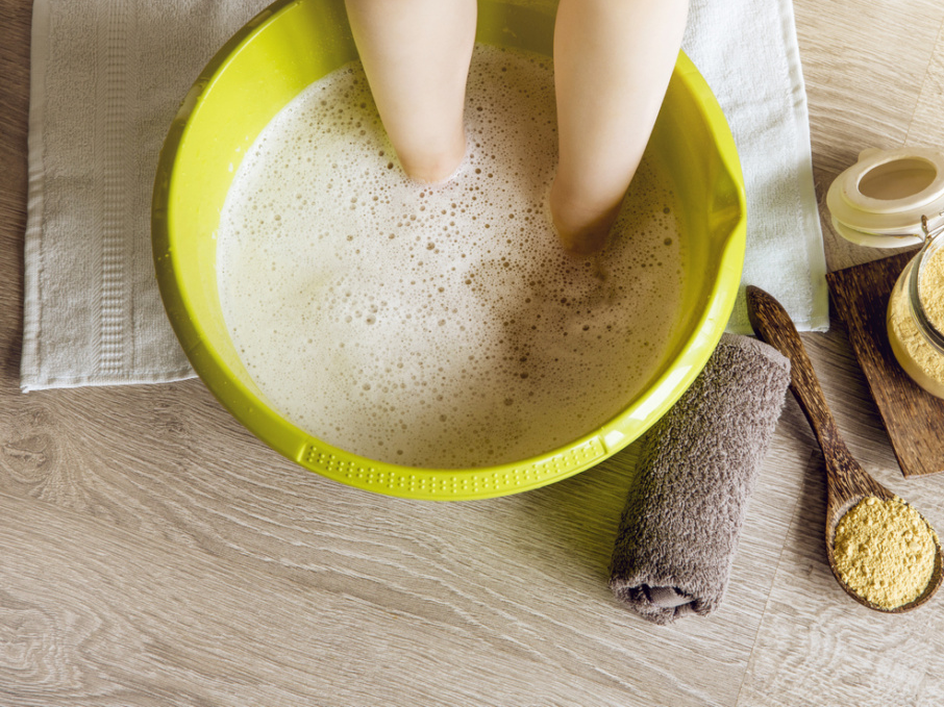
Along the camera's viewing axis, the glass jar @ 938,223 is 63.8 cm out.
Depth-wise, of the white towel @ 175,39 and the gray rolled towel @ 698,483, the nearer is the gray rolled towel.
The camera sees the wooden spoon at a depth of 65.9 cm.
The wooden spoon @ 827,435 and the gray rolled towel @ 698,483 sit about 9.5 cm from each other.
